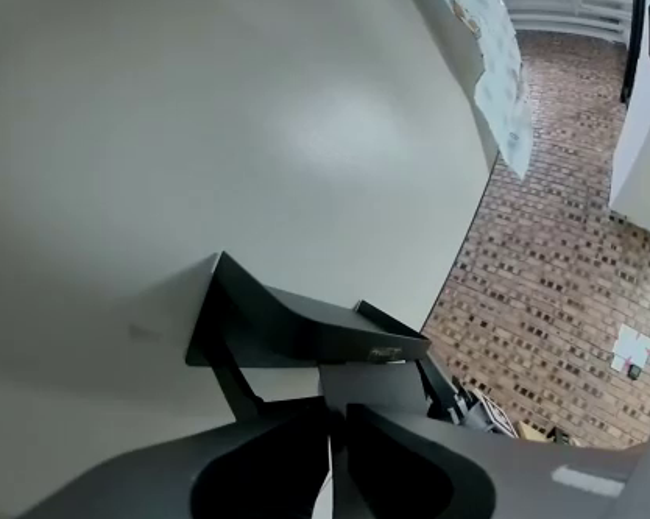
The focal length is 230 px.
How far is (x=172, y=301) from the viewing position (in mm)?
154

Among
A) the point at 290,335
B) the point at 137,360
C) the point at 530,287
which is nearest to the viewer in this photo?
the point at 290,335

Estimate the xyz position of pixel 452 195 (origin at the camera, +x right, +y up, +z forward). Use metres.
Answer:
(0.207, 0.110, 0.354)

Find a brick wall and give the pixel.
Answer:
[572, 287]

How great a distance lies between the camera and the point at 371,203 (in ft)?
0.81

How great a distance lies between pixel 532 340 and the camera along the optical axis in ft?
4.47

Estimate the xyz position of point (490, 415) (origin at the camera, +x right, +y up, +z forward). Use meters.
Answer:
(0.171, -0.157, 0.177)

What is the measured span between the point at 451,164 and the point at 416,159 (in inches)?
3.86

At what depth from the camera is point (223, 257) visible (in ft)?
0.54

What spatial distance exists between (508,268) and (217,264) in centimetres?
228.6

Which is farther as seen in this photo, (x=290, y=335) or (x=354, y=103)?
(x=354, y=103)

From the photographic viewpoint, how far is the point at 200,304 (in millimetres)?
168

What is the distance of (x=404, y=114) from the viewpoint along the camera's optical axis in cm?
23.9

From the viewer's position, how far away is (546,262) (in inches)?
59.53

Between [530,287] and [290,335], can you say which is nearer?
[290,335]

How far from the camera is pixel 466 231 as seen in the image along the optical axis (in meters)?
0.43

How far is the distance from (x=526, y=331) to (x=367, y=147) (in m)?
2.06

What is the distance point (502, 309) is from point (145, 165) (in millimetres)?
2231
